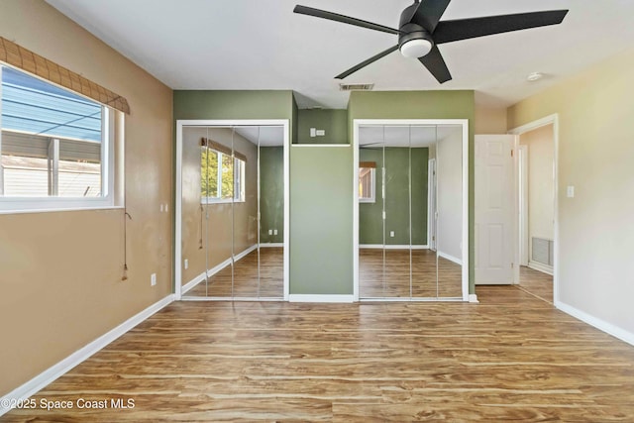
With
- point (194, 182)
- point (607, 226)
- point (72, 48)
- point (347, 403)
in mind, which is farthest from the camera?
point (194, 182)

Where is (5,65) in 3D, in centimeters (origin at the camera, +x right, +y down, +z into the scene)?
(-179, -84, 177)

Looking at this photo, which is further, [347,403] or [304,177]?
[304,177]

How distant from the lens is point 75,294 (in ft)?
7.62

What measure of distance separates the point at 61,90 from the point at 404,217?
11.6 ft

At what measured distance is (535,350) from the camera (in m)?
2.54

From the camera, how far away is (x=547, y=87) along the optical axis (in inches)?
143

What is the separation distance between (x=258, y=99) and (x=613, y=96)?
3.59 meters

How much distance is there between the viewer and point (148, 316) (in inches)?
128

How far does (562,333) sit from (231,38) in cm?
393

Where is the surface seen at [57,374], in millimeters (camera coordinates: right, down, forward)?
(-1807, 1140, 2150)

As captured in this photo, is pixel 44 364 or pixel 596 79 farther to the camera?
pixel 596 79

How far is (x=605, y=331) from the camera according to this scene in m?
2.88

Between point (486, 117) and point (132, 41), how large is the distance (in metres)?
4.53

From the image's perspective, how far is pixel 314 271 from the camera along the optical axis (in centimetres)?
378

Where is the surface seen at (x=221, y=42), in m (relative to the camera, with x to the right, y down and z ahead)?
(-0.80, -1.41, 2.57)

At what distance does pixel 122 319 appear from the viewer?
285 centimetres

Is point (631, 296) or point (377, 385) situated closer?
point (377, 385)

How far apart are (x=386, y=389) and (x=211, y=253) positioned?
2780mm

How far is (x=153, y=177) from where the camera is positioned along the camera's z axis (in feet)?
11.1

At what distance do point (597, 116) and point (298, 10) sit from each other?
3.18 meters

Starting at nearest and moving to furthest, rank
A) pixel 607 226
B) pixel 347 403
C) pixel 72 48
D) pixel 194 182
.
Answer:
pixel 347 403 < pixel 72 48 < pixel 607 226 < pixel 194 182

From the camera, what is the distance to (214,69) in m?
3.13
